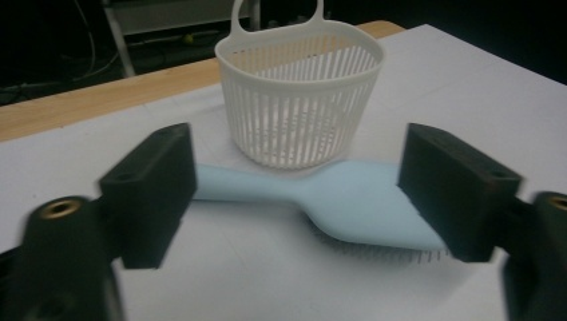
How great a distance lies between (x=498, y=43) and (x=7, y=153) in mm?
773

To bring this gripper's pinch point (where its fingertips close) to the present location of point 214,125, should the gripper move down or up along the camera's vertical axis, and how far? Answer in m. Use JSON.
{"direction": "up", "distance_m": 0.033}

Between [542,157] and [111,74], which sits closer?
[542,157]

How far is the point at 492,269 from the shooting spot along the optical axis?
0.215m

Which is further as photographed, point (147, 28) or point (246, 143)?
point (147, 28)

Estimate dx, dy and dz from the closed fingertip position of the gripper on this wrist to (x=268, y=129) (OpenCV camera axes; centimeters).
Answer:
(-1.7, -2.0, 12.1)

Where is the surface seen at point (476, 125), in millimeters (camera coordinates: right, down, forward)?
(233, -43, 348)

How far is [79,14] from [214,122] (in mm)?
1361

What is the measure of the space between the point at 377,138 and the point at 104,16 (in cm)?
147.6

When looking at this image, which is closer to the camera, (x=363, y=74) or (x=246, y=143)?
(x=363, y=74)

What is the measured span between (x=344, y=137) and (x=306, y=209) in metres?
0.091

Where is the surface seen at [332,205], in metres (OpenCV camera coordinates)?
(0.034, 0.031, 0.202)

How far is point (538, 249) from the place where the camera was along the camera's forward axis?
0.197ft

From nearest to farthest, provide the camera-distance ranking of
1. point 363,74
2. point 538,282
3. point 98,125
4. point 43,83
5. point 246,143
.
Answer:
point 538,282, point 363,74, point 246,143, point 98,125, point 43,83

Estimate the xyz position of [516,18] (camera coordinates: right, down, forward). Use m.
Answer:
(0.432, -0.265, 0.535)

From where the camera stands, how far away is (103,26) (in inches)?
51.81

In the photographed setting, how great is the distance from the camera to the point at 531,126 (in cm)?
35.6

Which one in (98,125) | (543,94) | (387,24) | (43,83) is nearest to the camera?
(98,125)

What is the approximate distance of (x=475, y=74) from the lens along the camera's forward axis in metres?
0.446

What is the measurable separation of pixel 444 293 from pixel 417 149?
0.515ft

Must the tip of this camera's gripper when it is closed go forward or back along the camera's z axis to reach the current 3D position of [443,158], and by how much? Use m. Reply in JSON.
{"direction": "back", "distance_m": 0.023}

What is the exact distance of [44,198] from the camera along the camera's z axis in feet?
0.748

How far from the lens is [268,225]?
22.7 centimetres

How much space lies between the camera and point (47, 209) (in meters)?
0.068

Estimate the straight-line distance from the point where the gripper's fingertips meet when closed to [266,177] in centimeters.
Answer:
11.7

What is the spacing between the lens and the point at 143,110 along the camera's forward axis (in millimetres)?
315

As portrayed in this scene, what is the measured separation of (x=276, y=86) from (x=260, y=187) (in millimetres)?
74
